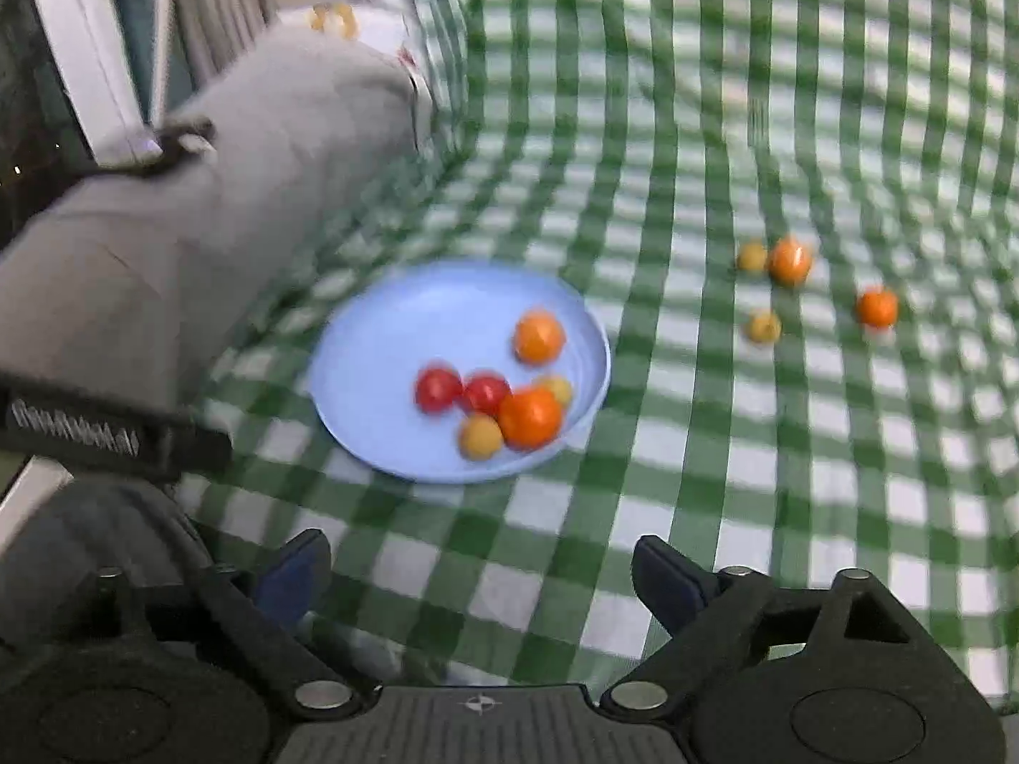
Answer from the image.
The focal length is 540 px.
Any idea how wide the big orange seen at (529, 417) is? A rough figure will do.
4 centimetres, roughly.

Camera distance of the blue plate seen at (372, 335)? A rough figure will do.
Looks like 39 centimetres.

At what distance from the camera does the phone seen at (158, 144) appear? A rough figure will do.
That's 33 centimetres.

The big orange seen at (529, 417) is how far from the camera? A rough figure will do.
That's 31 centimetres.

